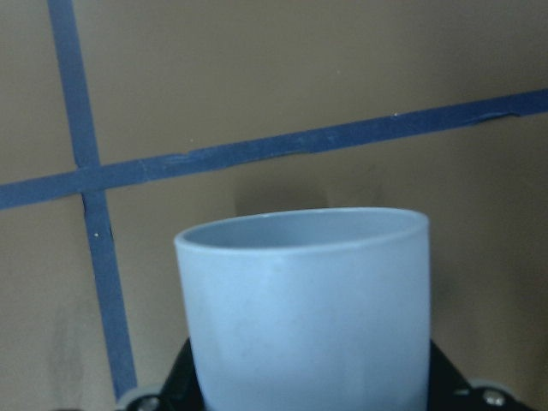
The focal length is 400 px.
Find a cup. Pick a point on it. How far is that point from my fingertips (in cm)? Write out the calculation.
Where the fingertips would meet: at (305, 350), depth ≈ 16.0 cm
Cup: at (306, 301), depth ≈ 10.9 cm
Ahead = object depth − fingertip depth = 10.9 − 16.0 = -5.1 cm
Right of the fingertips ≈ -0.4 cm
Down from the fingertips ≈ -3.2 cm
Total distance = √(ahead² + right² + down²) = √((-5.1)² + (-0.4)² + (-3.2)²) = 6.0 cm
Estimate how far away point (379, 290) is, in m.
0.120
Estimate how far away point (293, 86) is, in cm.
16.9
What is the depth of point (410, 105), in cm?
17.0
